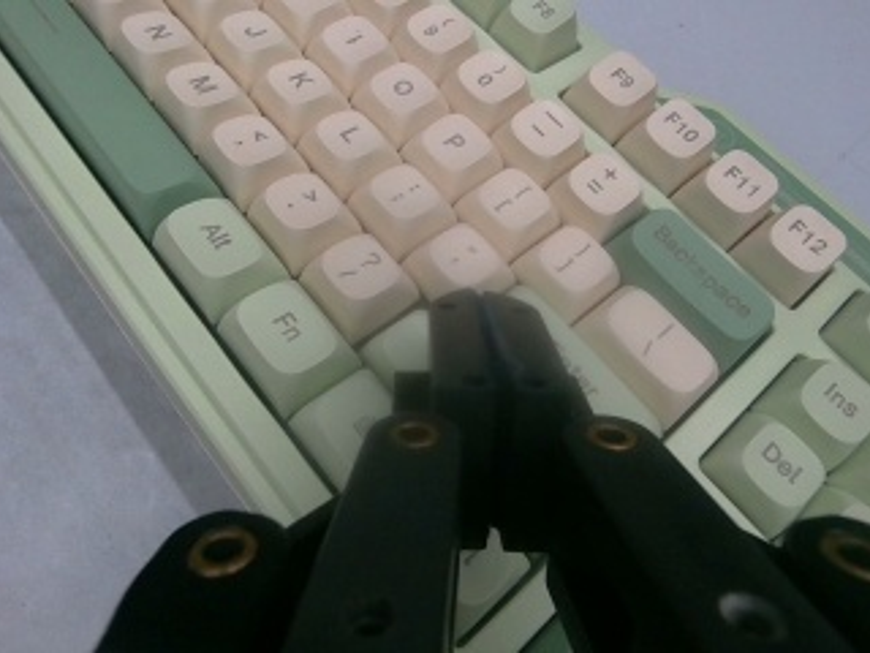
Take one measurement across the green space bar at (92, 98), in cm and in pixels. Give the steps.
Real span ≈ 1.7 cm
Edge pixels: (61, 123), (126, 73)
Span in pixels = √((126 - 61)² + (123 - 73)²) = 82 px
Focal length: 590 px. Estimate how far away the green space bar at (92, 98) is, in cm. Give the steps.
Depth = focal length · real span / span in pixels = 590 · 1.7 / 82 = 12.2 cm
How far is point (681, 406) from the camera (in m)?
0.114
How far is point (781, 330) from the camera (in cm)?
12.9
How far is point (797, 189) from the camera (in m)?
0.148
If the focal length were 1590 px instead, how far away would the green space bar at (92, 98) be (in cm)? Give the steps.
Depth = focal length · real span / span in pixels = 1590 · 1.7 / 82 = 33.0 cm
